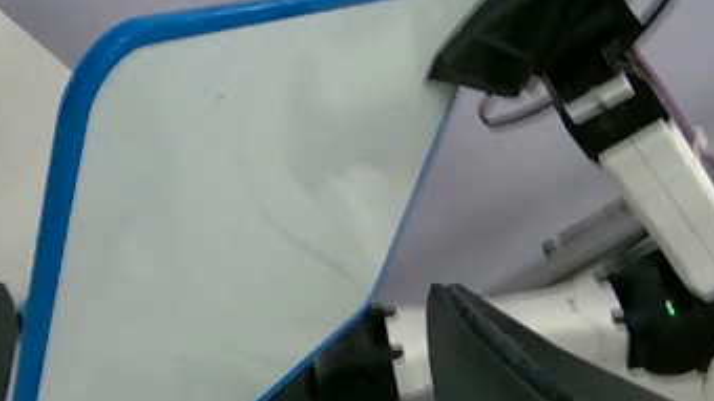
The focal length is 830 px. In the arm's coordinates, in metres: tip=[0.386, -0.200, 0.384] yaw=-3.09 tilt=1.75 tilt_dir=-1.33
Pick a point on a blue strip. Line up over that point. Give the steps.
Blue strip: at (154, 30)
Spot straight below the gripper: below the image
Offset right in the image ≈ -0.025 m
Offset up in the image ≈ 0.087 m
Image right, in the arm's axes = (cos(yaw), sin(yaw)) = (cos(-3.09), sin(-3.09)) = (-0.999, -0.052)
Image up, in the arm's axes = (-sin(yaw), cos(yaw)) = (0.052, -0.999)
Move = offset right × image right + offset up × image up = -0.025 × (-0.999, -0.052) + 0.087 × (0.052, -0.999) = (0.029, -0.086) m
Target = tip + move = (0.386, -0.200) + (0.029, -0.086) = (0.415, -0.286) m
Length of the move = √(0.029² + (-0.086)²) = 0.091 m
Lined up already (within 0.02 m)? 0.091 ≥ 0.02, so no
